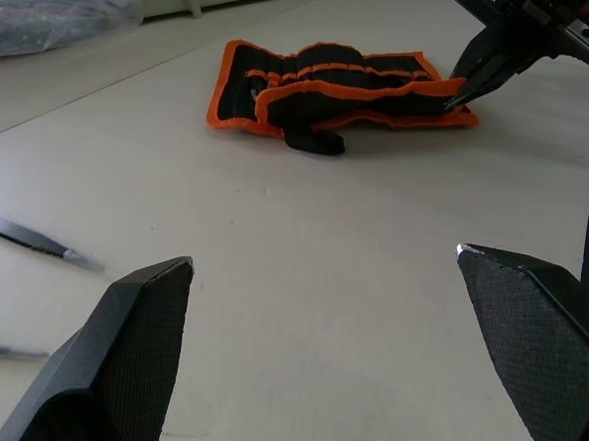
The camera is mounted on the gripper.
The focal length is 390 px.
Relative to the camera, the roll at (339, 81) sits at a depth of 26.6 cm.
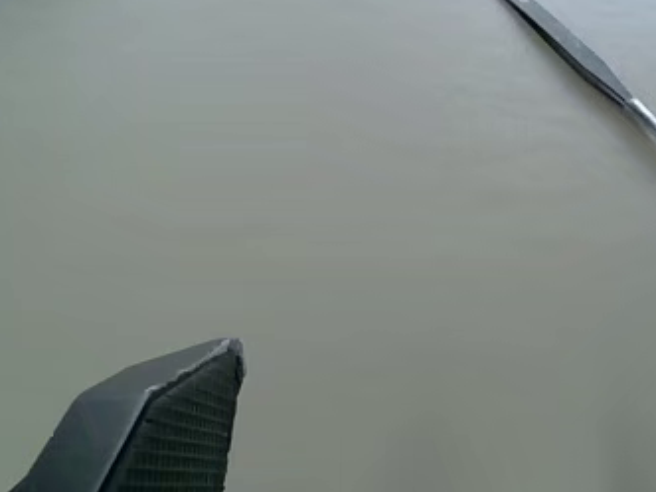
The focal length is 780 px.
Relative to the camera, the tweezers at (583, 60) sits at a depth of 24.3 cm.
